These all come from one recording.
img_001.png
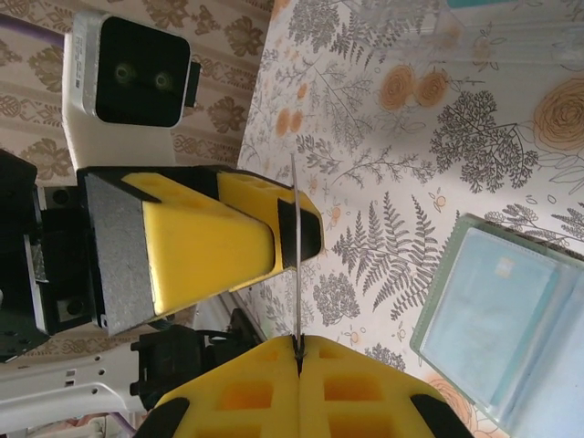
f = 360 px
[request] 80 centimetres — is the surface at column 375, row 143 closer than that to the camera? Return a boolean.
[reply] true
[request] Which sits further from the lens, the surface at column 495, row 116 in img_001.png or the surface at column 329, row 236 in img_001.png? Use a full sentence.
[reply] Between the surface at column 495, row 116 in img_001.png and the surface at column 329, row 236 in img_001.png, the one that lies farther from the camera is the surface at column 329, row 236 in img_001.png.
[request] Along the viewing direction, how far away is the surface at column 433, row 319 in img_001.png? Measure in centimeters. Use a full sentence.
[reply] The camera sees the surface at column 433, row 319 in img_001.png at a depth of 24.4 centimetres.
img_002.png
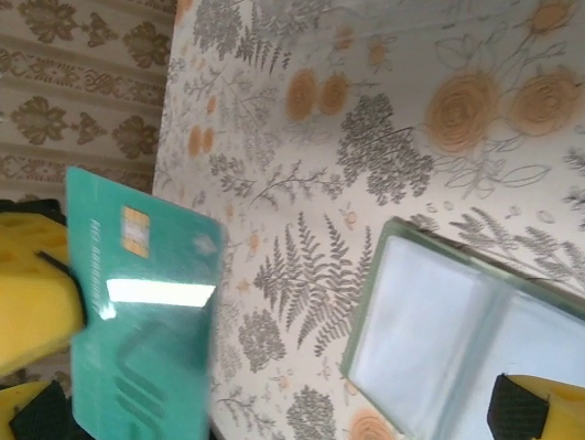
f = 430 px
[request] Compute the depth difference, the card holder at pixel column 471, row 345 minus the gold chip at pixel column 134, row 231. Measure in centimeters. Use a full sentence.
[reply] Measured from the camera, the card holder at pixel column 471, row 345 sits behind the gold chip at pixel column 134, row 231 by 10.1 centimetres.
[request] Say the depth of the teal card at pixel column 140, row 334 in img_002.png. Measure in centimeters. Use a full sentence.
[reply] Relative to the camera, the teal card at pixel column 140, row 334 in img_002.png sits at a depth of 10.7 centimetres.
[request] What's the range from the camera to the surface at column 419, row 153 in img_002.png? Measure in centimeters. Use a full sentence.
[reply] The surface at column 419, row 153 in img_002.png appears at a camera distance of 24.1 centimetres.
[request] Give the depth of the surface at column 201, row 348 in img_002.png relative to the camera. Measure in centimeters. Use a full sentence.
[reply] The surface at column 201, row 348 in img_002.png is at a depth of 9.6 centimetres.
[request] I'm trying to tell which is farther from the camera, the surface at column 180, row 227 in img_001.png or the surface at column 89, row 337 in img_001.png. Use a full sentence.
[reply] Of the pair the surface at column 180, row 227 in img_001.png and the surface at column 89, row 337 in img_001.png, the one farther out is the surface at column 89, row 337 in img_001.png.
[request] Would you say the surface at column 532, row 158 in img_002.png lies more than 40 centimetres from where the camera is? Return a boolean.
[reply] false
